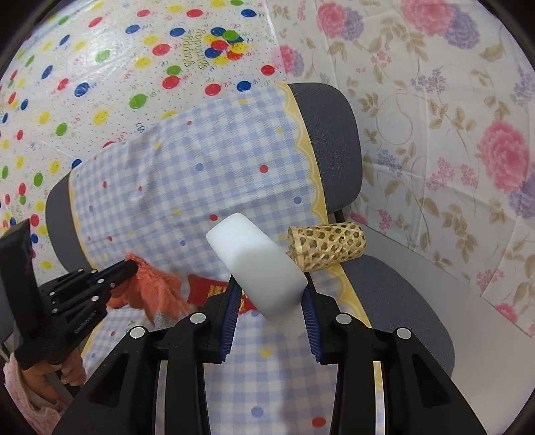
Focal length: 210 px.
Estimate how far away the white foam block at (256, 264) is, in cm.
11.6
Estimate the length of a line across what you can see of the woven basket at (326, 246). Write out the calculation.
Actual span ≈ 7.5 cm
Opposite edges: (325, 224), (328, 266)
Apparent span = √((328 - 325)² + (266 - 224)²) = 42 px
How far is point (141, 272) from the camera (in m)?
0.191
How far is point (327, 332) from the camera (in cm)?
6.9
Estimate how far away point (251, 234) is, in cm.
12.2
